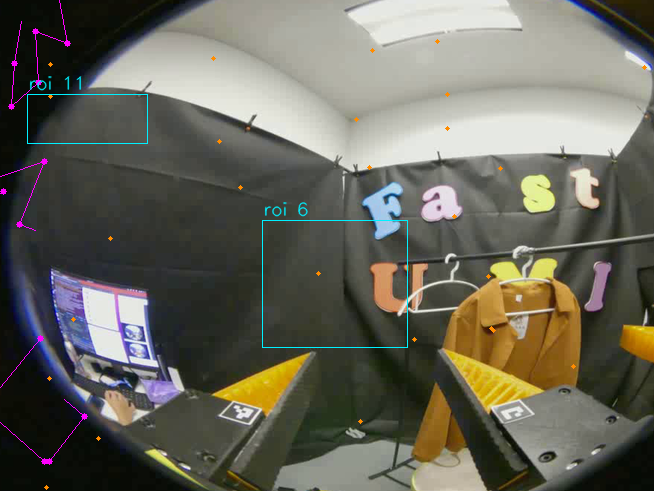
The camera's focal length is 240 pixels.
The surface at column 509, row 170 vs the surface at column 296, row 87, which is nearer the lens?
The surface at column 509, row 170.
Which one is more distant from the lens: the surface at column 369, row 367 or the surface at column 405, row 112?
The surface at column 405, row 112.
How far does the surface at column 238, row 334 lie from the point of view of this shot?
About 875 mm.
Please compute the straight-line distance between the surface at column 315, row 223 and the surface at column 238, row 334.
About 725 mm.
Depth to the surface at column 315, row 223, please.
About 1247 mm.
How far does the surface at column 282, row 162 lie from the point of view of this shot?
About 1116 mm.
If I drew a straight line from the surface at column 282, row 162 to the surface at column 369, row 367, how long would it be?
About 1314 mm.
